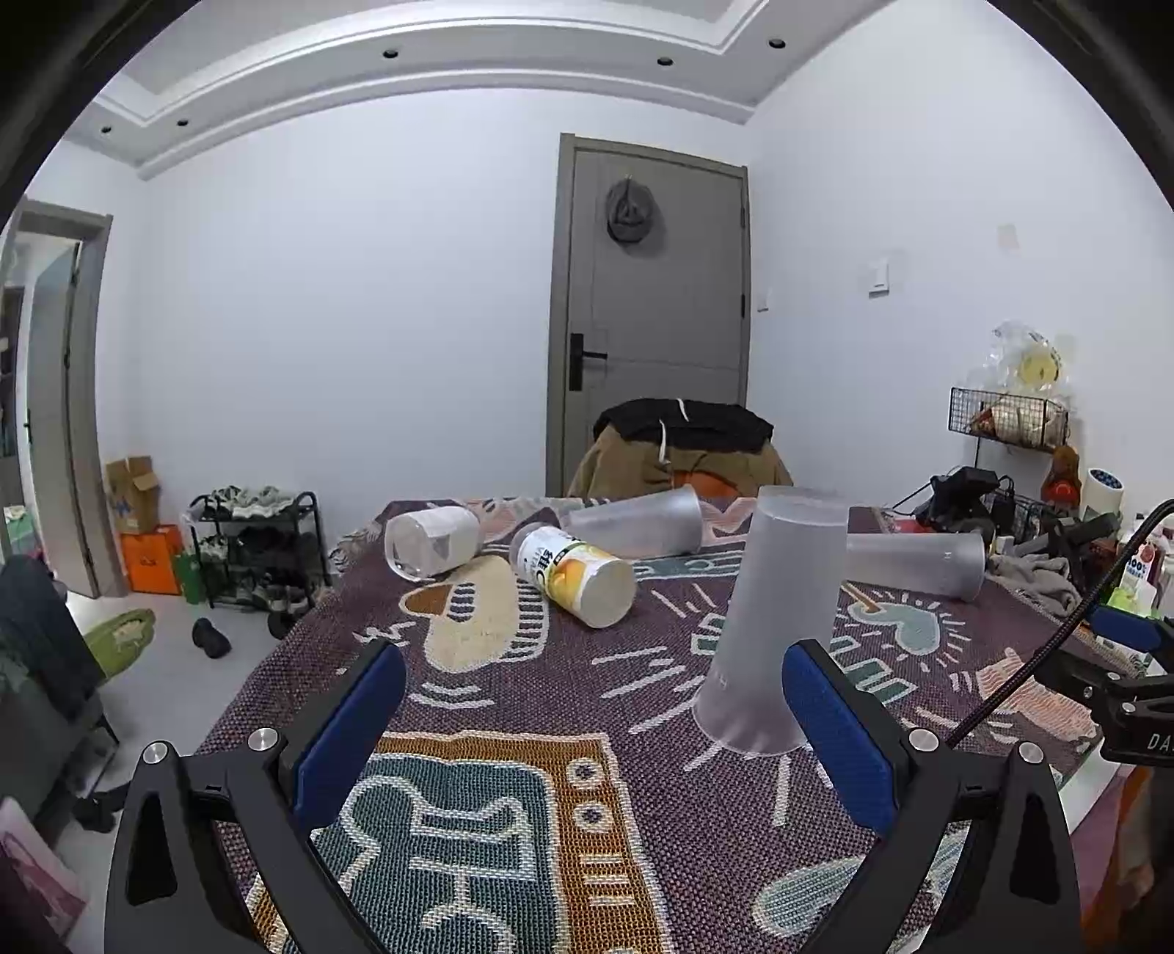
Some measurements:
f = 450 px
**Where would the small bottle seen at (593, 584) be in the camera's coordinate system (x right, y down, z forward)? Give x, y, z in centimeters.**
(0.2, 6.0, 36.3)

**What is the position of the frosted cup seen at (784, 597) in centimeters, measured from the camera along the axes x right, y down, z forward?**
(10.2, 4.6, 21.9)

